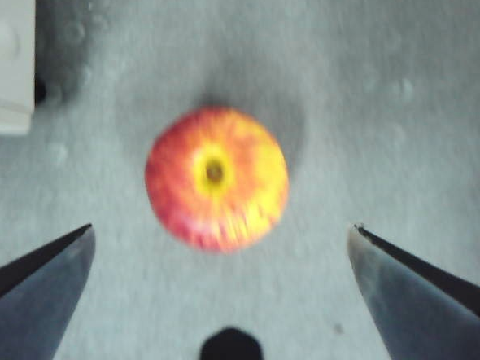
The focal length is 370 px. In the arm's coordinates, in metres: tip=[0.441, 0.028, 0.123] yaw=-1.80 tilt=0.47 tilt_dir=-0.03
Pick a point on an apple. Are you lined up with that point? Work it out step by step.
Apple: pixel (216, 179)
Spot straight below the gripper: (234, 224)
Gap right in the image ≈ -0.008 m
Gap up in the image ≈ 0.022 m
Image right, in the arm's axes = (cos(yaw), sin(yaw)) = (cos(-1.80), sin(-1.80)) = (-0.227, -0.974)
Image up, in the arm's axes = (-sin(yaw), cos(yaw)) = (0.974, -0.227)
Move = gap right · image right + gap up · image up = -0.008 · (-0.227, -0.974) + 0.022 · (0.974, -0.227) = (0.023, 0.003) m
Target = tip + move = (0.441, 0.028) + (0.023, 0.003) = (0.464, 0.031) m
Length of the move = √(0.023² + 0.003²) = 0.023 m
Lined up (within 0.02 m)? 0.023 ≥ 0.02, so no
